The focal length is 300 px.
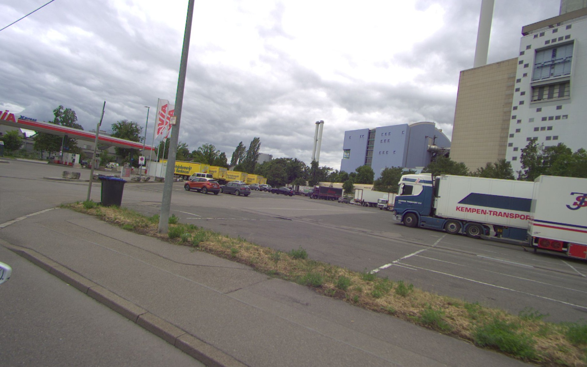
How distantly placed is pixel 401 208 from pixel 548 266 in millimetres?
10343

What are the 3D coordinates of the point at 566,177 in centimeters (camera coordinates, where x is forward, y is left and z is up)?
(5898, -5319, 274)

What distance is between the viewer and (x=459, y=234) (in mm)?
22280

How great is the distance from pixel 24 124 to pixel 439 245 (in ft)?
163

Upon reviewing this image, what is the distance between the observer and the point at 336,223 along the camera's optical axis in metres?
19.2

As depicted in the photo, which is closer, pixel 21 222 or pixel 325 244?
pixel 21 222

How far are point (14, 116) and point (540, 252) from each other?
54971mm

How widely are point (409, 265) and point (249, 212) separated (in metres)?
12.3

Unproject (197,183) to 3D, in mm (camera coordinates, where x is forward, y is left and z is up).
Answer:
(30825, 9904, 773)

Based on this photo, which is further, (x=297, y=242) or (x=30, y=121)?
(x=30, y=121)

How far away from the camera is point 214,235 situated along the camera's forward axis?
7.53 meters

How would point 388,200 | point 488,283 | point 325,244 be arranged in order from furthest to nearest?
1. point 388,200
2. point 325,244
3. point 488,283

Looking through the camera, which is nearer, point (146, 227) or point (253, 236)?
point (146, 227)

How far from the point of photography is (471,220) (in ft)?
66.6

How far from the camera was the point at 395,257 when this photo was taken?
895 centimetres

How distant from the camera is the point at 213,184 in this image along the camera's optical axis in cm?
3045

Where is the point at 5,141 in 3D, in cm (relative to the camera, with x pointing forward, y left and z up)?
(7183, 6904, 1149)

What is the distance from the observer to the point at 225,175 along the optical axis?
2669 inches

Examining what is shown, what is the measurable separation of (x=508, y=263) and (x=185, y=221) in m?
12.9

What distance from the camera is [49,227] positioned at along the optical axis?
6.72 m

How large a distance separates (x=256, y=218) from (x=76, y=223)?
846cm

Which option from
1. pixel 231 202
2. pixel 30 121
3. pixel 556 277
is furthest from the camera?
pixel 30 121

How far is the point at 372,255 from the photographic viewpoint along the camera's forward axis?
8648 millimetres
